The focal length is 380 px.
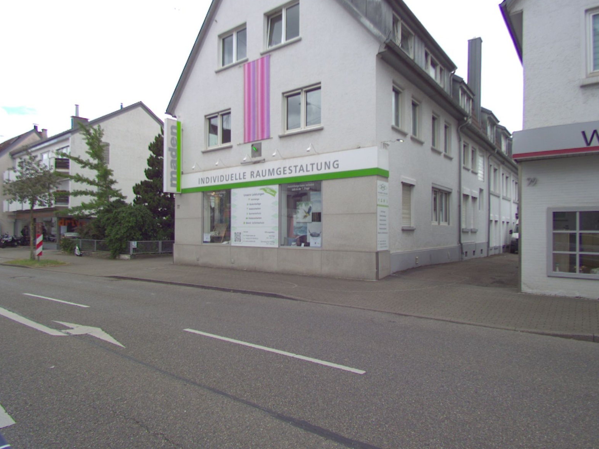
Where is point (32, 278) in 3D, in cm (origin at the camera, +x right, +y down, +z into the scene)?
(-963, 189, 1321)

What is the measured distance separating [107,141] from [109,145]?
1.21 feet

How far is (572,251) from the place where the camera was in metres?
8.56

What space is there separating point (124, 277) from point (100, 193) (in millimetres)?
21504

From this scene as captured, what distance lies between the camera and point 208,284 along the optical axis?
36.2 ft

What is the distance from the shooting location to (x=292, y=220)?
15670mm

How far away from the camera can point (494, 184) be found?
26.5 metres

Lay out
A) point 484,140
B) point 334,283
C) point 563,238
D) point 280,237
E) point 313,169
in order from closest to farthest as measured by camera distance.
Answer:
point 563,238 → point 334,283 → point 313,169 → point 280,237 → point 484,140

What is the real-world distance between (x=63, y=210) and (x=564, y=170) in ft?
109

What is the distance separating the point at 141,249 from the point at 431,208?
47.7ft

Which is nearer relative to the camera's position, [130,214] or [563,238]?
[563,238]

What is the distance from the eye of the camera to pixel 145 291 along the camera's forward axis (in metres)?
10.1

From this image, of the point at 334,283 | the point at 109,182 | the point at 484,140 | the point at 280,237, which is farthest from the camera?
the point at 109,182

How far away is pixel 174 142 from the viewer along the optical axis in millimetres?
16228

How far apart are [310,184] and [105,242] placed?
12.9 metres

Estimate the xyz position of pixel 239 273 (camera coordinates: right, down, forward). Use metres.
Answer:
(-2.11, 1.67, 13.28)

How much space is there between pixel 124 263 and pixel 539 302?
1646cm

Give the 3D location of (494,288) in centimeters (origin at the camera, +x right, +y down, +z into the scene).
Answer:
(475, 152, 969)

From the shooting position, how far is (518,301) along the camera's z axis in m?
8.23

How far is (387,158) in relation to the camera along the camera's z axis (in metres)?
11.7

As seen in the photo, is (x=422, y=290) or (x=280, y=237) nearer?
(x=422, y=290)

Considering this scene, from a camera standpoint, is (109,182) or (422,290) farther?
(109,182)

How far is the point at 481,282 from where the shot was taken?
10.6 metres
